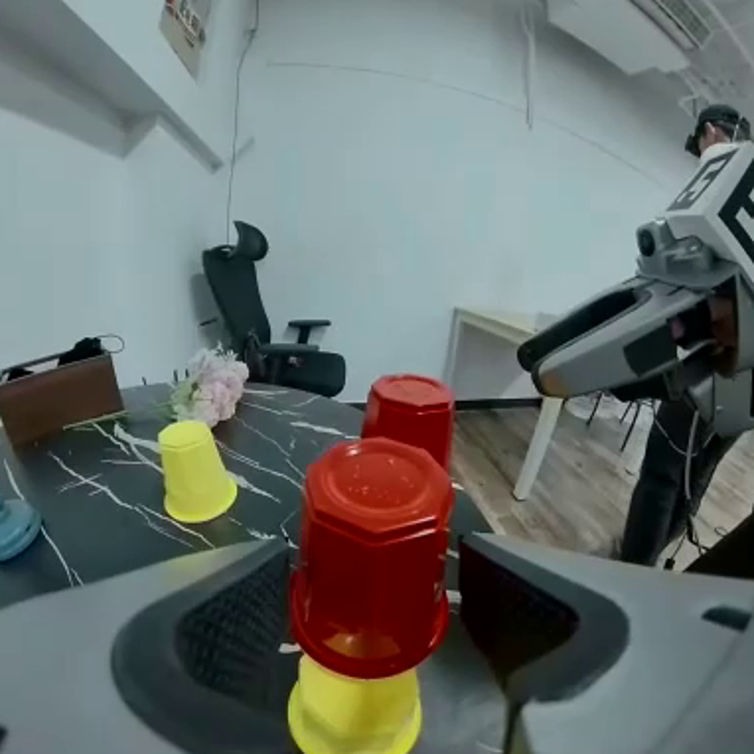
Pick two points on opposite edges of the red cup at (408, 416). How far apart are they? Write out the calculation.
Actual size ≈ 4.7 cm
Opposite edges: (368, 406), (453, 427)
Size in pixels = √((453 − 368)² + (427 − 406)²) = 88 px
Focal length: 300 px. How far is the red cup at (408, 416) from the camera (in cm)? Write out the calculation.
Distance from the camera = focal length × actual size ÷ size in pixels = 300 × 4.7 ÷ 88 = 16.0 cm
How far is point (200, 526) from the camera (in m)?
0.240
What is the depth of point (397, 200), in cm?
150.1
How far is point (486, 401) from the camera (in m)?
2.165
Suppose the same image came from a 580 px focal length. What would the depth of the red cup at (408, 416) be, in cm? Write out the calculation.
Distance from the camera = focal length × actual size ÷ size in pixels = 580 × 4.7 ÷ 88 = 31.0 cm
